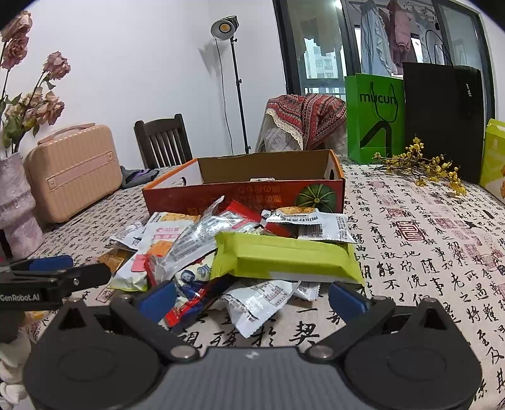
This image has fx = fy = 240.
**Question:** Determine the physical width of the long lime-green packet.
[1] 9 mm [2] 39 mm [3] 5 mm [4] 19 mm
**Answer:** 2

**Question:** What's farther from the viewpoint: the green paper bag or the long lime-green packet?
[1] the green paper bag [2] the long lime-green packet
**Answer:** 1

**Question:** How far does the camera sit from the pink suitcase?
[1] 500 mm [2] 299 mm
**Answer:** 1

